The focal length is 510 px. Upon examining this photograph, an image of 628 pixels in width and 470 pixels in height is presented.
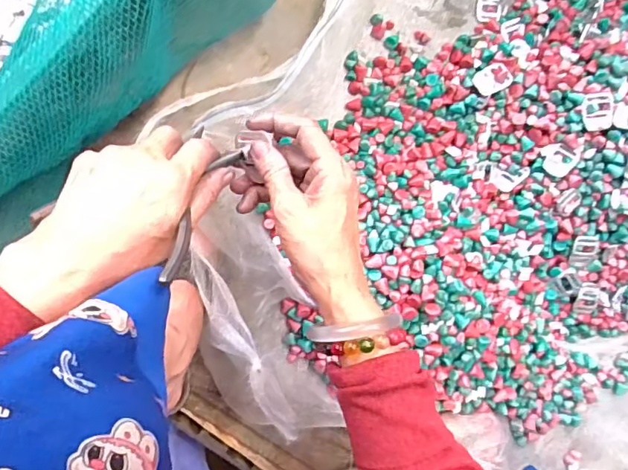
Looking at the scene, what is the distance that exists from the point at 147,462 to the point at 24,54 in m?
0.298

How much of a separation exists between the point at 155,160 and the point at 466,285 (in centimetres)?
35.8

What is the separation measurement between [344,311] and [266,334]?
24.0 cm

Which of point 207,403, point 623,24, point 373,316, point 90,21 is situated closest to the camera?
point 373,316

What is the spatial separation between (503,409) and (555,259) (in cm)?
17.9

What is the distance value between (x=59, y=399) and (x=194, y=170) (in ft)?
0.538

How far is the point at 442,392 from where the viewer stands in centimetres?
54.4

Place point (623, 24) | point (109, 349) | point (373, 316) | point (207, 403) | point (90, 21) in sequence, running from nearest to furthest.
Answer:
point (109, 349)
point (373, 316)
point (90, 21)
point (207, 403)
point (623, 24)

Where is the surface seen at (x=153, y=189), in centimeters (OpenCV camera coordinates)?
(-9.3, -2.6, 29.3)

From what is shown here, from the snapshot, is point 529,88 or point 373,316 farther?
point 529,88

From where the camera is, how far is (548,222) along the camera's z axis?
0.561 meters

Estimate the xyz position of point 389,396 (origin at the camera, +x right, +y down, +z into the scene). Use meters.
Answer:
(0.046, 0.098, 0.308)

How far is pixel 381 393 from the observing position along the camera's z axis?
307 millimetres

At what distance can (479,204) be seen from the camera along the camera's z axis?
55.9 cm

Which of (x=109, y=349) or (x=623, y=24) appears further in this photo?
(x=623, y=24)

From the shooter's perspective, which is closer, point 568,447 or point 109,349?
point 109,349

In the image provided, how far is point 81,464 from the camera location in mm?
154

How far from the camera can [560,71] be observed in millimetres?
543

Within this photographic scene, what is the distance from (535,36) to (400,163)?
8.31 inches

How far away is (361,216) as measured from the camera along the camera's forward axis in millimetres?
524

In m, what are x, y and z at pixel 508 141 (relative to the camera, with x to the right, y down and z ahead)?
(0.217, -0.104, 0.565)

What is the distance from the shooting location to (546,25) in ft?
1.858

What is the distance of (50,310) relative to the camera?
0.864 feet
